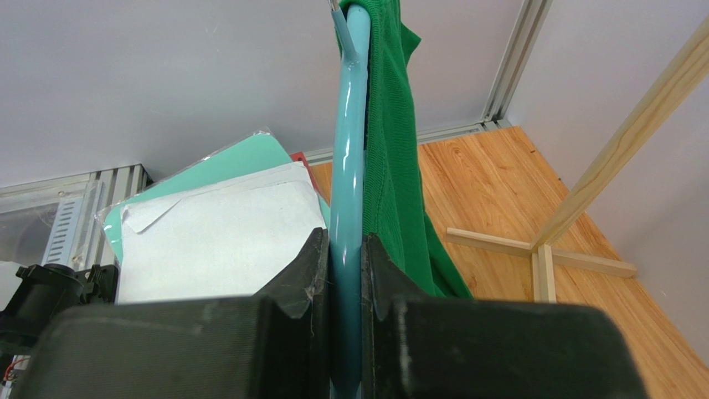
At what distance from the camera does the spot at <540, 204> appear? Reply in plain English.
Roughly 608 millimetres.
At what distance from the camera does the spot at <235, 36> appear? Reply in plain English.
Roughly 529 millimetres.
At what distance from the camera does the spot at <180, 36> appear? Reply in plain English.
Roughly 509 millimetres.
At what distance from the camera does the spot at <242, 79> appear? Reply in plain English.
Roughly 584 millimetres.
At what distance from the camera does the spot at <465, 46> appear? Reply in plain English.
Roughly 644 millimetres.
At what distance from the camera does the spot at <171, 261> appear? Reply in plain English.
Roughly 521 millimetres.
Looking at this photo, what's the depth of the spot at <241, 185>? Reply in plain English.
Roughly 588 millimetres.
